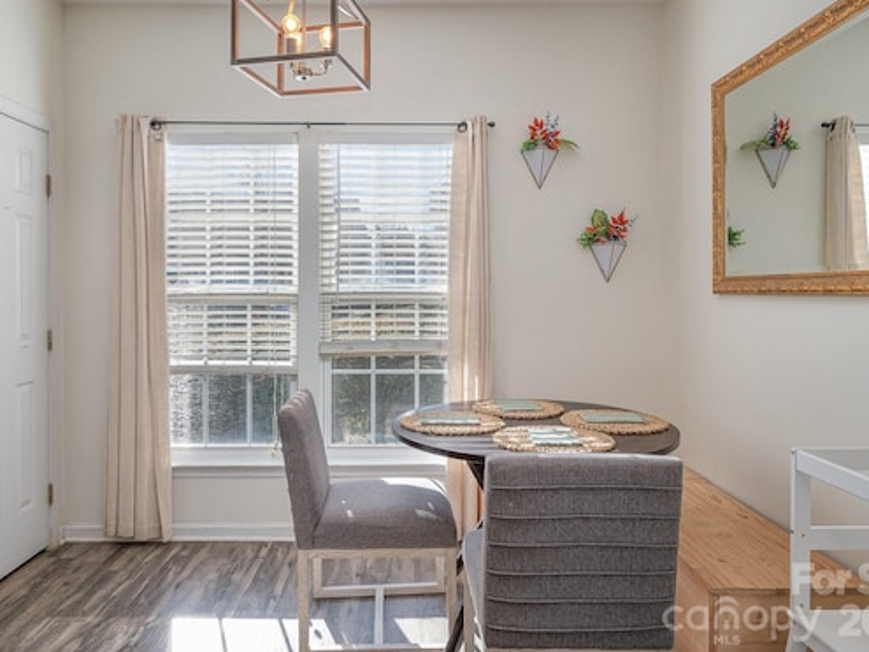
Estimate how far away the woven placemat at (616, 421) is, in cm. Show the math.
Edge pixels: (560, 418), (672, 425)
Actual size ≈ 40.9 cm
Size in pixels = √((672 - 560)² + (425 - 418)²) = 112 px
Focal length ≈ 670 px
Depth = focal length · actual size / size in pixels = 670 · 40.9 / 112 = 244.7 cm
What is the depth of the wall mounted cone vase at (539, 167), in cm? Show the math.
Edge pixels: (540, 145), (540, 189)
Actual size ≈ 22.6 cm
Size in pixels = 189 - 145 = 44 px
Depth = focal length · actual size / size in pixels = 670 · 22.6 / 44 = 344.1 cm
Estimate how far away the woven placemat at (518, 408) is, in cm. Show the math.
Edge pixels: (472, 409), (564, 409)
Actual size ≈ 37.6 cm
Size in pixels = 564 - 472 = 92 px
Depth = focal length · actual size / size in pixels = 670 · 37.6 / 92 = 273.8 cm
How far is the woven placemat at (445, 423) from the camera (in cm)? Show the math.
Edge pixels: (399, 423), (505, 423)
Actual size ≈ 39.2 cm
Size in pixels = 505 - 399 = 106 px
Depth = focal length · actual size / size in pixels = 670 · 39.2 / 106 = 247.8 cm
